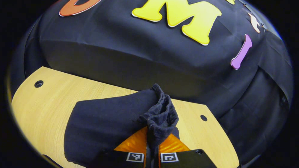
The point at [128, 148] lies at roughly 72 mm from the camera.
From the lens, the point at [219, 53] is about 361 mm away.
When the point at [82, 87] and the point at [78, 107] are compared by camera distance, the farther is the point at [82, 87].
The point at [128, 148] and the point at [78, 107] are 208 mm apart.
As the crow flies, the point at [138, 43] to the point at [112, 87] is 238 mm.
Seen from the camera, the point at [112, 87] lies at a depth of 403 mm.
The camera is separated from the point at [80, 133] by 137 mm.
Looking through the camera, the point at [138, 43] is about 315 mm away.
